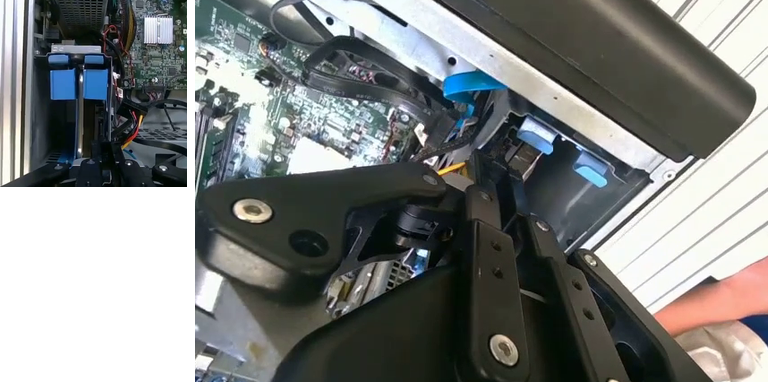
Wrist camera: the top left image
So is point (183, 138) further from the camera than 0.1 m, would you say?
yes
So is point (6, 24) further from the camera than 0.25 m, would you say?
yes
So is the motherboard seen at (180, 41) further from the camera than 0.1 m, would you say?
yes
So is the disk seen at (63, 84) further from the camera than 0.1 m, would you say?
yes
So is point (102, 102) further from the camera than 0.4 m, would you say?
no
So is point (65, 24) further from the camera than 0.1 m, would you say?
yes
